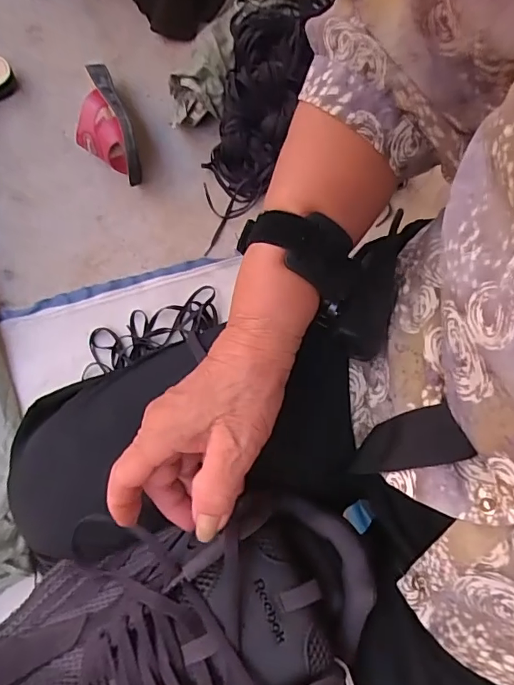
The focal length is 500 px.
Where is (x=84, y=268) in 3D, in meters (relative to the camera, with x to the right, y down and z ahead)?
(-0.292, -0.125, 0.842)

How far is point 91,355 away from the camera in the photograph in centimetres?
78.4

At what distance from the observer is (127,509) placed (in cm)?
28.1

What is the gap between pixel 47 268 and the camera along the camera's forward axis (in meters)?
0.840

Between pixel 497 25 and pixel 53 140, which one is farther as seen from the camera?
pixel 53 140

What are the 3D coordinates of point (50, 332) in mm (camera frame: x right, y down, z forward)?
(-329, -16, 794)

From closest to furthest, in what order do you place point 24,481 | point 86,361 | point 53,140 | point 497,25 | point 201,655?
point 497,25
point 201,655
point 24,481
point 86,361
point 53,140

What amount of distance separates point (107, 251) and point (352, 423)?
63.9cm

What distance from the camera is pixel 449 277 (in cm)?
22.4

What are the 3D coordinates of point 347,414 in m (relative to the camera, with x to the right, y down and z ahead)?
(0.059, 0.047, 0.325)

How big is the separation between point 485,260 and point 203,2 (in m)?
1.070

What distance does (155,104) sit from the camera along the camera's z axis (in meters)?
0.931

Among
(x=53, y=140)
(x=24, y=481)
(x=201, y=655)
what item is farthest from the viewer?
(x=53, y=140)

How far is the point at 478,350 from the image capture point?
8.27 inches

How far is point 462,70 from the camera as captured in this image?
0.817ft

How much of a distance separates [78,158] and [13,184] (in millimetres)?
121

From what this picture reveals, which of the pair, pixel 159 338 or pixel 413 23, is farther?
pixel 159 338

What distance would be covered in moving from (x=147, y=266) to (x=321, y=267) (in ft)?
2.036

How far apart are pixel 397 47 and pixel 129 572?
332mm

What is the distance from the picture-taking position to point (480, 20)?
0.212 m

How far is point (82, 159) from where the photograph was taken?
0.885 meters

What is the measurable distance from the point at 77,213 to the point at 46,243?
0.075 metres

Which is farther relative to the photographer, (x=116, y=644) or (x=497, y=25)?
(x=116, y=644)
